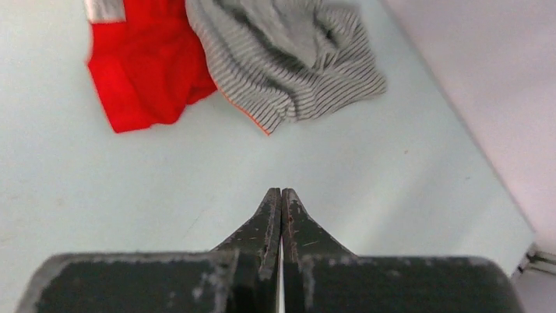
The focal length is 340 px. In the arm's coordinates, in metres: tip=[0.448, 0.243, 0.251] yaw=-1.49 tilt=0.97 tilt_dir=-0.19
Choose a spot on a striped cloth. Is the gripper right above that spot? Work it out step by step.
Striped cloth: at (283, 39)
Going straight down, the gripper lands at: (203, 177)
Offset right in the picture ≈ 0.073 m
Offset up in the picture ≈ 0.147 m
Picture right, in the arm's axes = (cos(yaw), sin(yaw)) = (cos(-1.49), sin(-1.49)) = (0.081, -0.997)
Picture up, in the arm's axes = (-sin(yaw), cos(yaw)) = (0.997, 0.081)
Move = offset right × picture right + offset up × picture up = 0.073 × (0.081, -0.997) + 0.147 × (0.997, 0.081) = (0.152, -0.061) m
Target = tip + move = (0.448, 0.243) + (0.152, -0.061) = (0.600, 0.182) m
Distance to move = √(0.152² + (-0.061)²) = 0.164 m
Lined up (within 0.02 m)? 0.164 ≥ 0.02, so no
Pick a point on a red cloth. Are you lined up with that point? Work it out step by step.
Red cloth: at (146, 64)
Going straight down, the gripper lands at: (203, 177)
Offset right in the picture ≈ -0.061 m
Offset up in the picture ≈ 0.109 m
Picture right, in the arm's axes = (cos(yaw), sin(yaw)) = (cos(-1.49), sin(-1.49)) = (0.081, -0.997)
Picture up, in the arm's axes = (-sin(yaw), cos(yaw)) = (0.997, 0.081)
Move = offset right × picture right + offset up × picture up = -0.061 × (0.081, -0.997) + 0.109 × (0.997, 0.081) = (0.104, 0.070) m
Target = tip + move = (0.448, 0.243) + (0.104, 0.070) = (0.552, 0.313) m
Distance to move = √(0.104² + 0.070²) = 0.125 m
Lined up (within 0.02 m)? 0.125 ≥ 0.02, so no
